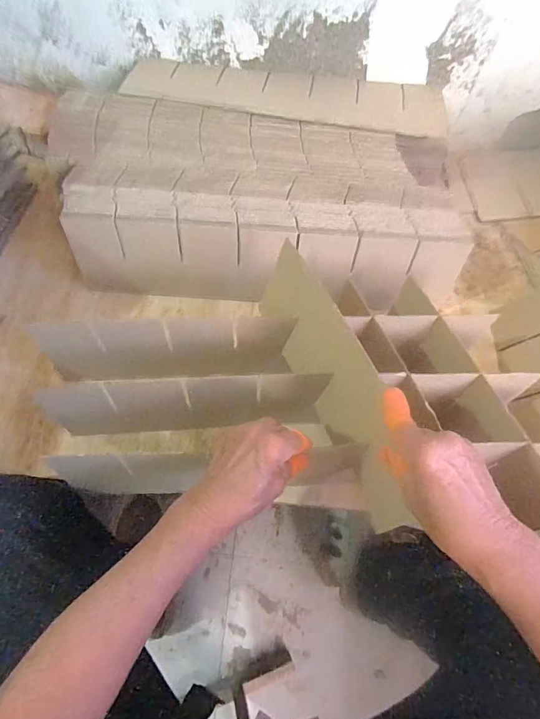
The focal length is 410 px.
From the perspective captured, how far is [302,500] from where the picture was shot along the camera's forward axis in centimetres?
51.0

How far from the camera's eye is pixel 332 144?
654 mm

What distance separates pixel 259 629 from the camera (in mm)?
724

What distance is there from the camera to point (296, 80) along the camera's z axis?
734 millimetres

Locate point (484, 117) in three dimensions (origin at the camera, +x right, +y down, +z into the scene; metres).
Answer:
(0.400, -0.453, 0.765)

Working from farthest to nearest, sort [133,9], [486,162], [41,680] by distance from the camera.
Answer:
1. [486,162]
2. [133,9]
3. [41,680]

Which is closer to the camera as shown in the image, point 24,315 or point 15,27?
point 24,315

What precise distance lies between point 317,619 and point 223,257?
2.161 feet

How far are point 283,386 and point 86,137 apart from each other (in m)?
0.505

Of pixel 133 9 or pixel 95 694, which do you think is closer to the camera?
pixel 95 694

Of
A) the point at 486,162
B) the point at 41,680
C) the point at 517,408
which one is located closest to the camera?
the point at 41,680

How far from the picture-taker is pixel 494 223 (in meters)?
0.748

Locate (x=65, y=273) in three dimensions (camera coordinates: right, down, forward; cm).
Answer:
(-33.0, -14.0, 66.1)

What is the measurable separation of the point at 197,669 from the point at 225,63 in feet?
3.469

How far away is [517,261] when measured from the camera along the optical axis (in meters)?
0.707

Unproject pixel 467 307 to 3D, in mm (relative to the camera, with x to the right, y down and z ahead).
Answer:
(326, -86, 673)

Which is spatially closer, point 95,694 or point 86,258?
point 95,694

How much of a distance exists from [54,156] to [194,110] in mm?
235

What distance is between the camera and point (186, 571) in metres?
0.324

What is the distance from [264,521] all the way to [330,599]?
0.185m

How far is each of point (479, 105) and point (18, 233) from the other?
848 mm

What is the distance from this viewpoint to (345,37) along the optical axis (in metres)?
0.696

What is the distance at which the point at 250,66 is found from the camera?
74.4 centimetres
